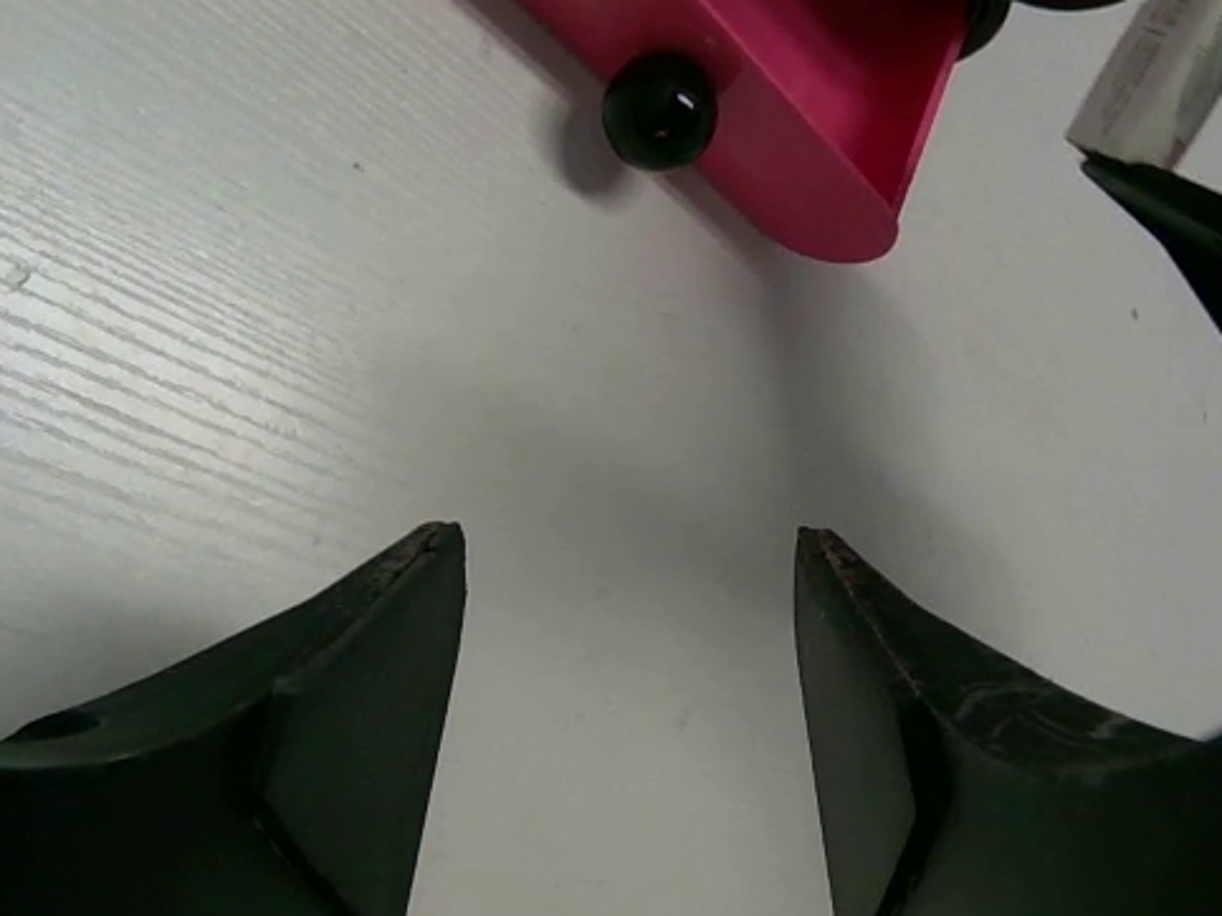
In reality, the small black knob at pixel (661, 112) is 3 cm wide.
